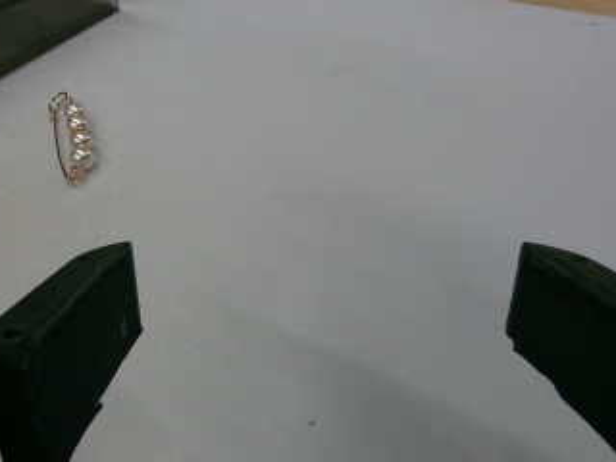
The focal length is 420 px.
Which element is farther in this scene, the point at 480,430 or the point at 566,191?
the point at 566,191

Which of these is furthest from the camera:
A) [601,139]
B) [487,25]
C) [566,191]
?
[487,25]

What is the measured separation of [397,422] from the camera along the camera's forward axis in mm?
132

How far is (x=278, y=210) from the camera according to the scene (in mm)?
187

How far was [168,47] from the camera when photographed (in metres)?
0.28

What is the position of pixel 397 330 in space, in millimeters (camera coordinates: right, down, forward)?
(32, 35, 151)

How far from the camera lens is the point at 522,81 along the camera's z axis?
255 mm

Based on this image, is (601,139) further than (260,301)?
Yes

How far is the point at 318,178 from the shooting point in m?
0.20

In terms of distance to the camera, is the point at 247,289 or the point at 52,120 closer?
the point at 247,289

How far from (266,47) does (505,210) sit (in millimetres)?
188

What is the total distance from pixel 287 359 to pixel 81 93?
0.21 metres

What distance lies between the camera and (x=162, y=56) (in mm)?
275

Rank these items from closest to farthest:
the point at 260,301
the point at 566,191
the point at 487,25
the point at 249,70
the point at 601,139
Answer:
the point at 260,301 → the point at 566,191 → the point at 601,139 → the point at 249,70 → the point at 487,25

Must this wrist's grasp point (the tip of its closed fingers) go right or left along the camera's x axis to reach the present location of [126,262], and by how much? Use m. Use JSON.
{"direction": "left", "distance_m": 0.039}

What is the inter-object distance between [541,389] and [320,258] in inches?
3.43

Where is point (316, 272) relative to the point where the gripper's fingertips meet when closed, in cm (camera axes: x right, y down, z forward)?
(0.1, 1.0, 5.4)

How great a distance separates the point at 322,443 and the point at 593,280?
89mm

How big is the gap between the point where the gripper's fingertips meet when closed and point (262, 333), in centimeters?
5.1

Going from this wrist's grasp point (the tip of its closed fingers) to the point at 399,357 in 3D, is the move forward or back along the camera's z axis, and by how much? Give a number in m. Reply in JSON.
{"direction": "forward", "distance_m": 0.033}

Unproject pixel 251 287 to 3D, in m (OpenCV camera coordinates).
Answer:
(-0.022, 0.022, 0.162)

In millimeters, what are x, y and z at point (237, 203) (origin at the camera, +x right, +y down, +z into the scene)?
(-32, -13, 190)

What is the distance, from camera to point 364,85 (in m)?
0.25

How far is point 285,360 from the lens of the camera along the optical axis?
0.14 meters

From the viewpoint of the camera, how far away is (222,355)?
14.4 cm

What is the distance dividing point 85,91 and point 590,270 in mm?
270
